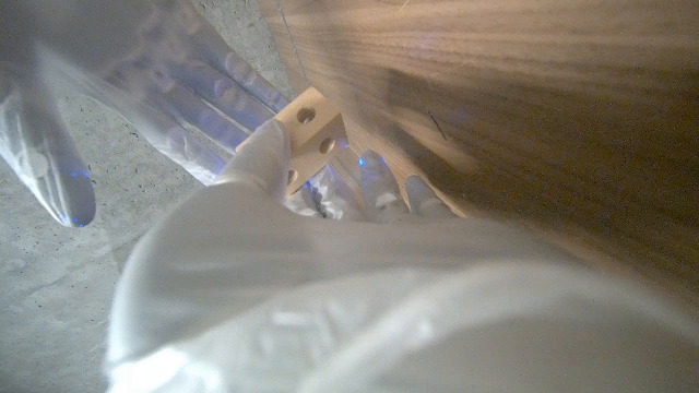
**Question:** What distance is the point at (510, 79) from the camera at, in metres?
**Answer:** about 0.102 m

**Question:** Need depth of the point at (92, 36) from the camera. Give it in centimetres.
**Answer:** about 14.2 cm

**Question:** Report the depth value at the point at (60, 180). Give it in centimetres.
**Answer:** about 12.5 cm

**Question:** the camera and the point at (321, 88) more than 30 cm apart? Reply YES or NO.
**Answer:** YES

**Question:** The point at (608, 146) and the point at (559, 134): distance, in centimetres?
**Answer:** about 1.5 cm

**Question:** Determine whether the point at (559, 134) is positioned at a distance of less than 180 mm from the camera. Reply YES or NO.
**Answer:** YES

